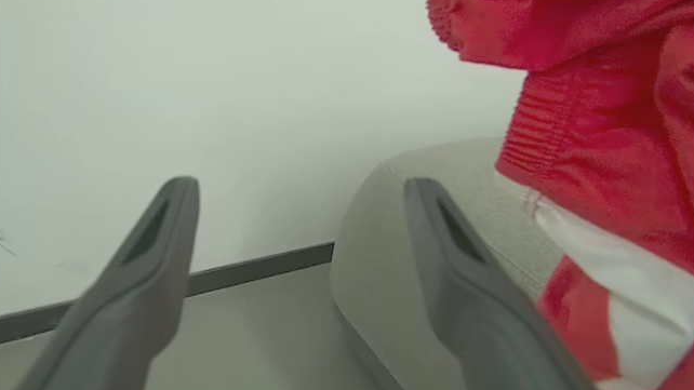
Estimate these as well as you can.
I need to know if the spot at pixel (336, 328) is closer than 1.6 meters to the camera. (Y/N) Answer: Y.
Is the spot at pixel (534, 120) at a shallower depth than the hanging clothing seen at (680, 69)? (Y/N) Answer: N.
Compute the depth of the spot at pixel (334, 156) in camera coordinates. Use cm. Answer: The camera is 93.0 centimeters from the spot at pixel (334, 156).
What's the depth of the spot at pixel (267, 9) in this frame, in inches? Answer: Roughly 28.8 inches.
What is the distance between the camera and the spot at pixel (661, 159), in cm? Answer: Depth: 15.8 centimeters.
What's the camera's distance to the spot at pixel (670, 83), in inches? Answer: Roughly 5.7 inches from the viewpoint.
